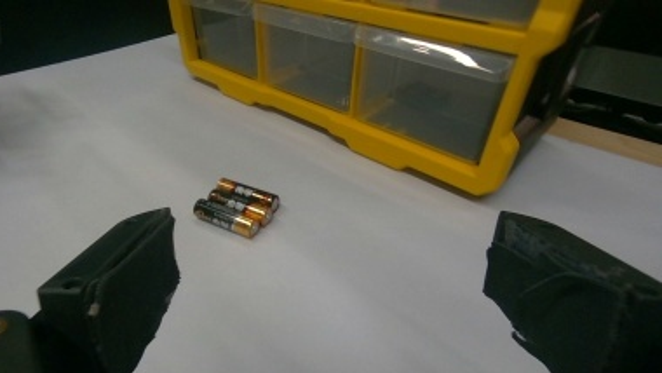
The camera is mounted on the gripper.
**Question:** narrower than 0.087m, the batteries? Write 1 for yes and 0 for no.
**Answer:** 1

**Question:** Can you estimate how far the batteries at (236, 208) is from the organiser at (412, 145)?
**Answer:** about 0.153m

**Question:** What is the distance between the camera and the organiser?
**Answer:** about 0.310m

